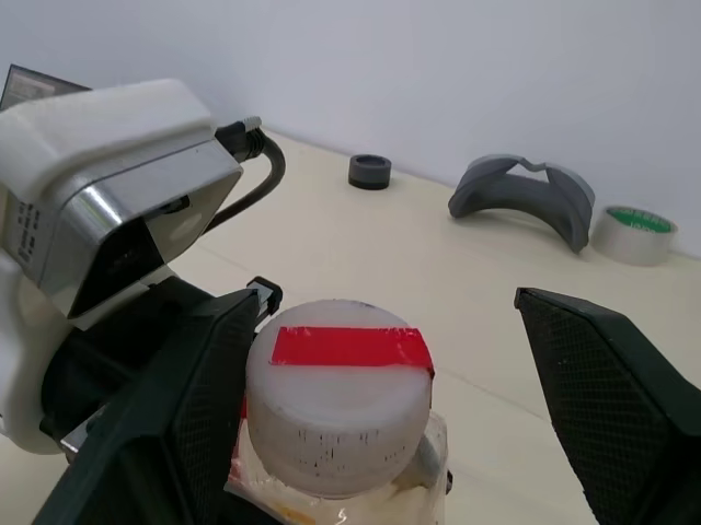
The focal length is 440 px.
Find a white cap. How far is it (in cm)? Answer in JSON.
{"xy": [336, 431], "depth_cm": 7.6}
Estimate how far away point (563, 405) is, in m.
0.081
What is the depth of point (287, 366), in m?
0.086
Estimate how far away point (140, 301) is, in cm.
13.8
